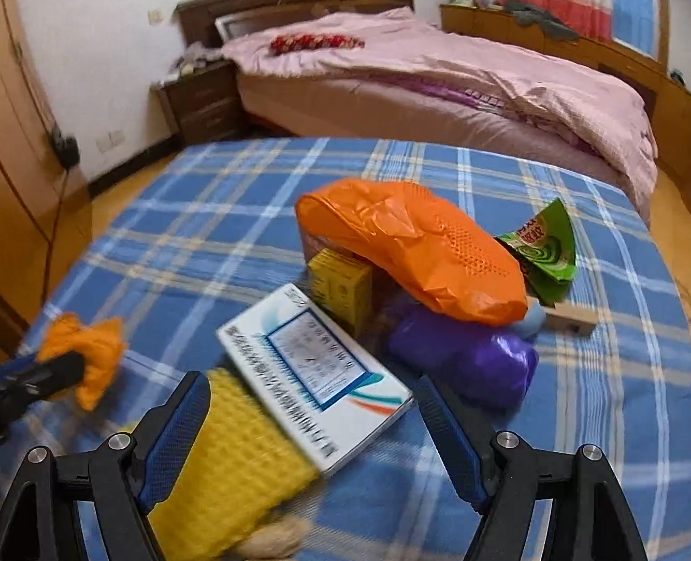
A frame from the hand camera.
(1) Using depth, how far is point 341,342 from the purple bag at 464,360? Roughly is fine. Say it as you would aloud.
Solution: Six centimetres
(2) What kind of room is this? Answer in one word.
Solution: Bedroom
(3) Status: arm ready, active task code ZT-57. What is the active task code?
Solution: ZT-57
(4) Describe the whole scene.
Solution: Several small items, including a white box with printed text, a crumpled orange bag, a shiny purple packet and a green wrapper, sit on a blue plaid cloth. A yellow textured cloth lies near the front, and black gripper fingers reach in from the bottom. Behind them is a bed with pink covers beside a dark wooden nightstand.
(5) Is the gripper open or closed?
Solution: The gripper is open.
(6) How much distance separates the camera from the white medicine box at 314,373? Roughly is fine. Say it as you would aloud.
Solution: Thirteen centimetres
